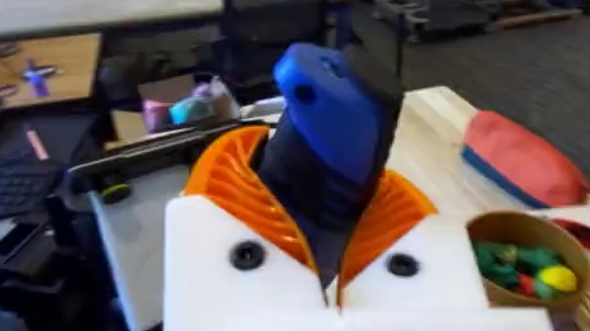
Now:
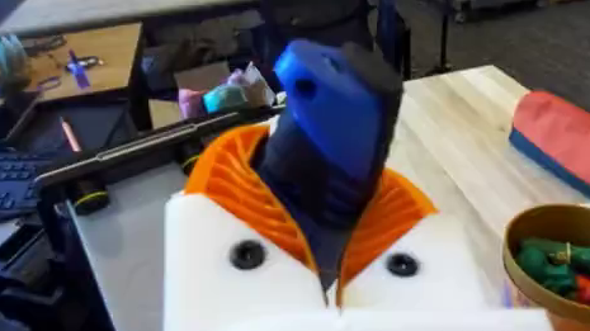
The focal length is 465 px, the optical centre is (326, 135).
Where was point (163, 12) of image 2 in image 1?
[123, 22]
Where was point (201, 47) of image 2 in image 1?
[158, 59]
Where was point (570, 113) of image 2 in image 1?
[515, 132]
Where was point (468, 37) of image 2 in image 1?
[422, 58]
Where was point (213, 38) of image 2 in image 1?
[171, 51]
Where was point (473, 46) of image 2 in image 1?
[426, 66]
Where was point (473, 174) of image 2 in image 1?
[430, 186]
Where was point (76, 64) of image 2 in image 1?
[35, 72]
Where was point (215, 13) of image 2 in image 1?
[176, 26]
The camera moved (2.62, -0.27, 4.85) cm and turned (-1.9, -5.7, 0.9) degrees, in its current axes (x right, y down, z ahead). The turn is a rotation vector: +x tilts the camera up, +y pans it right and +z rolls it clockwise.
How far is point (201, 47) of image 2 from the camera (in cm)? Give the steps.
Same point in image 1: (158, 59)
Lens distortion: small
With the camera's turn undone = (158, 59) rotated by (1.9, 5.7, -0.9) degrees = (207, 48)
Shift in x = 207 - 201 = 6 px, too small to triangulate
Estimated depth: about 317.2 cm
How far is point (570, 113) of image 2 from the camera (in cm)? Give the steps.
Same point in image 1: (515, 132)
Lens distortion: small
With the camera's turn undone = (515, 132) rotated by (1.9, 5.7, -0.9) degrees = (571, 113)
Shift in x = 571 - 570 = 1 px, too small to triangulate
Estimated depth: about 67.6 cm
